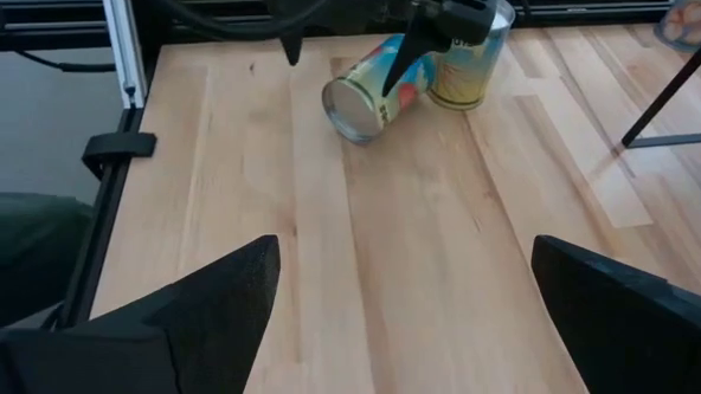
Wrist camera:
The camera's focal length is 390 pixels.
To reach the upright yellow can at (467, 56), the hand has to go right.
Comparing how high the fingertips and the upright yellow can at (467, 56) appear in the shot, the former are lower.
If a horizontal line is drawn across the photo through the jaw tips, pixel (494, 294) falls below it.
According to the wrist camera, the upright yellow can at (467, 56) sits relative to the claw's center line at 41 mm up.
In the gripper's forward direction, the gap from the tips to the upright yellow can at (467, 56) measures 289 mm.
